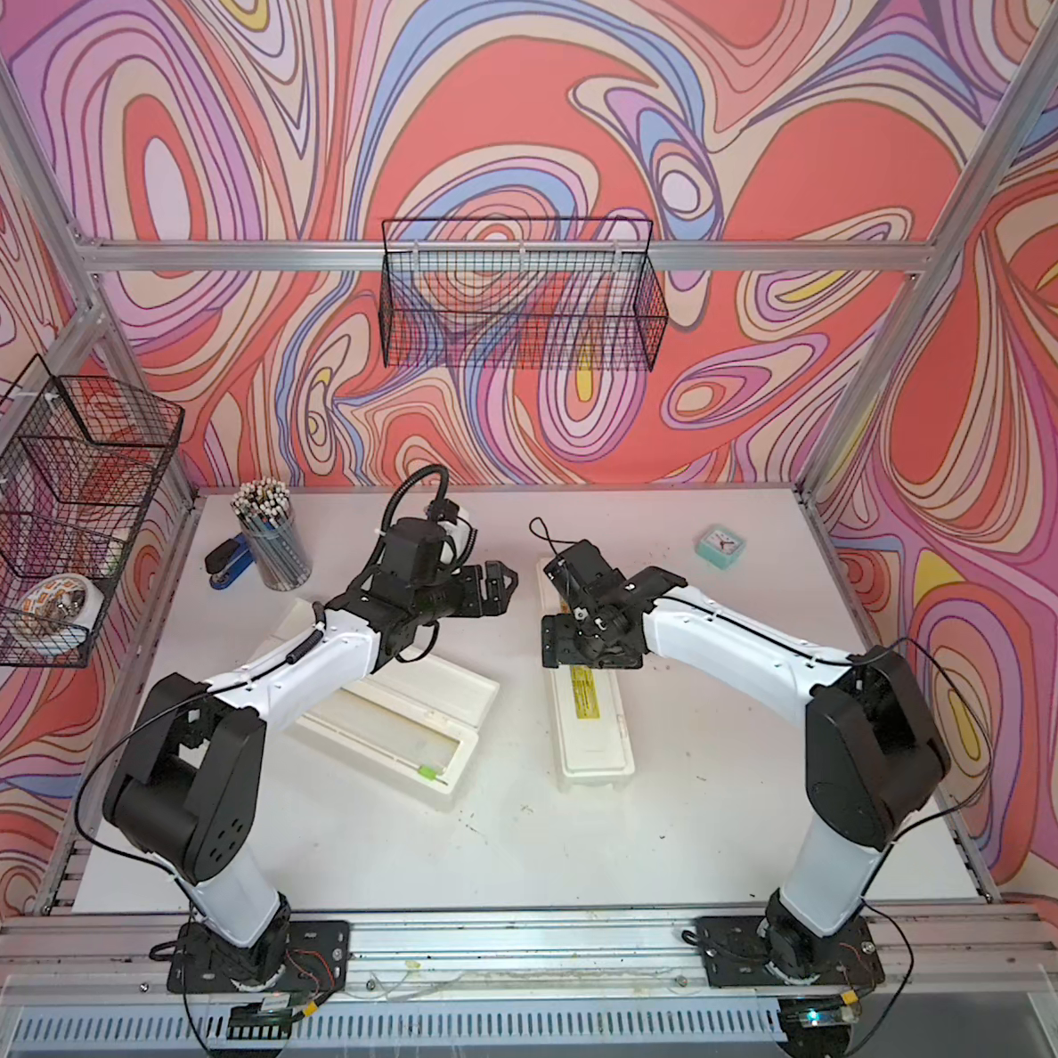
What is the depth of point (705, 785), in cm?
87.8
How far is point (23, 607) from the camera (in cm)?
72.1
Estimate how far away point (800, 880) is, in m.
0.623
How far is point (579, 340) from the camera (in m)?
1.040
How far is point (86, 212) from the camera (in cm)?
87.1
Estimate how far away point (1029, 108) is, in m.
0.761
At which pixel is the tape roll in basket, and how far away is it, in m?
(61, 598), 0.743 m
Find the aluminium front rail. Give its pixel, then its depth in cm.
(531, 988), 73.6 cm
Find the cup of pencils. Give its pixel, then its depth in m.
(264, 507), 0.953 m
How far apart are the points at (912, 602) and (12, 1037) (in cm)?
127.6
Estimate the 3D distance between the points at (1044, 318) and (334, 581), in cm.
100.4
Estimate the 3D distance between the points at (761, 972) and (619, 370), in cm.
85.9
